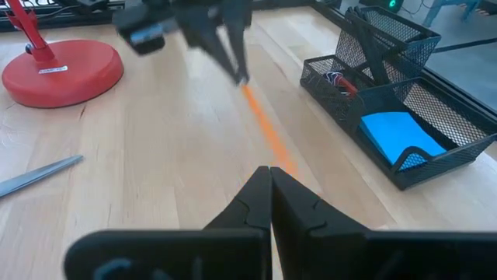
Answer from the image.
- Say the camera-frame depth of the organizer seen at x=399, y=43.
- Depth: 0.279 m.
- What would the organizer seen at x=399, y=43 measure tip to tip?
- Roughly 0.108 m at its longest.
